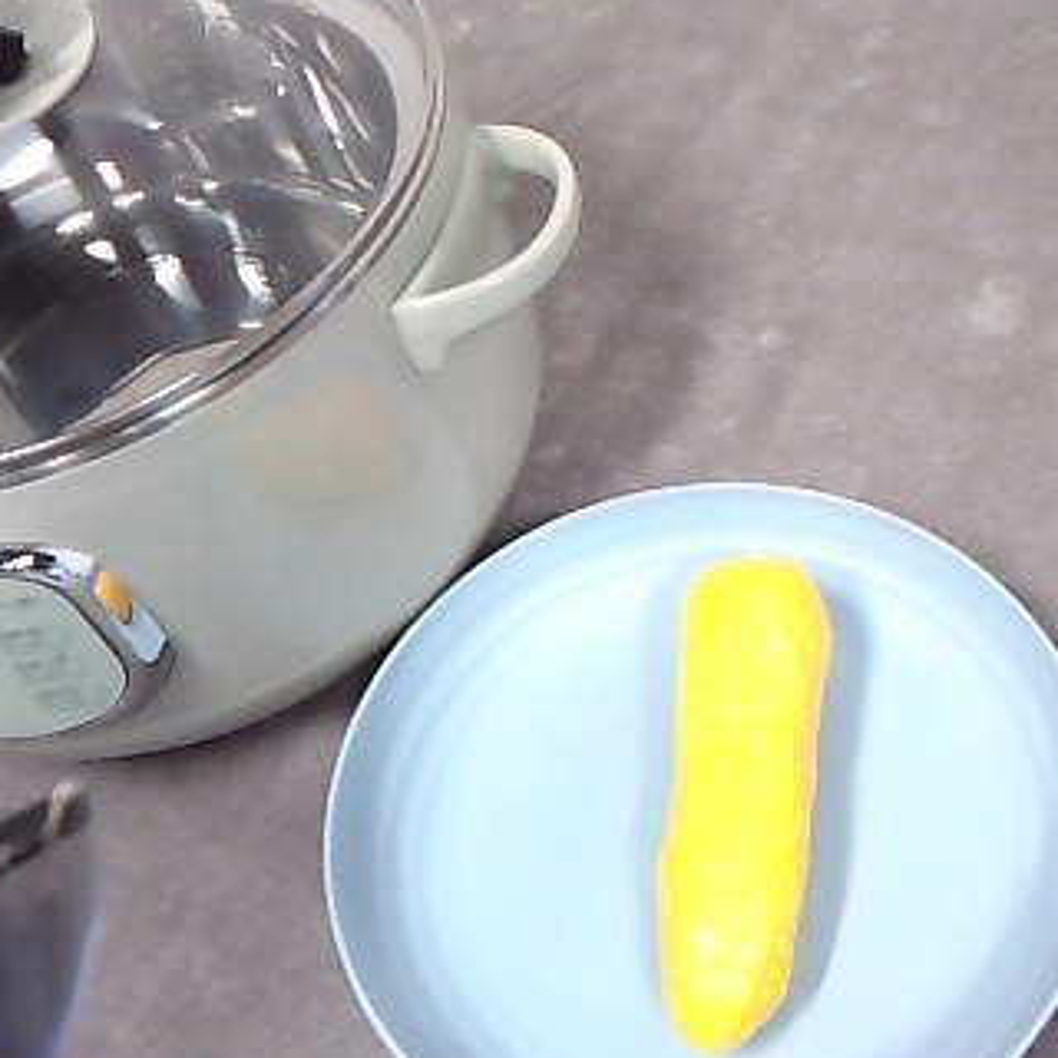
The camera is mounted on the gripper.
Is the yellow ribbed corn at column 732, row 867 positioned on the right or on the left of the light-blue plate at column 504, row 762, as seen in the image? Right.
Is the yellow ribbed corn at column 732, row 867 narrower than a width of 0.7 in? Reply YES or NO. NO.
